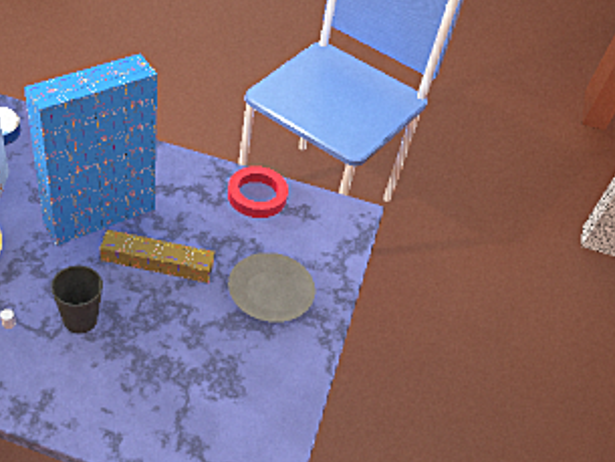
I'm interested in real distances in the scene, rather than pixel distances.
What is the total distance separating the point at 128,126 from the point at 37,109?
163mm

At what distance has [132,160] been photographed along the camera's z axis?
1336 millimetres

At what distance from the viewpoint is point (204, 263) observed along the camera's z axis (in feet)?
4.438

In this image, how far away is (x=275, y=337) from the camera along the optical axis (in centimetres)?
131.7

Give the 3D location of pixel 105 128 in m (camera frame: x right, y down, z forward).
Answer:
(-0.320, -0.163, 1.249)

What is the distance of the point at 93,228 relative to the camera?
55.01 inches

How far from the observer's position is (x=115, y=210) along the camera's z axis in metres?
1.400

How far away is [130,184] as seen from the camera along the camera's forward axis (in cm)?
137.5

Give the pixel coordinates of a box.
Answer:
[95, 146]

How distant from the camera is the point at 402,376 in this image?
95.83 inches

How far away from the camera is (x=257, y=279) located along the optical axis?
1387 millimetres

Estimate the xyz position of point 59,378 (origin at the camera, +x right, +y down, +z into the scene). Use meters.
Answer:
(-0.384, 0.228, 1.199)
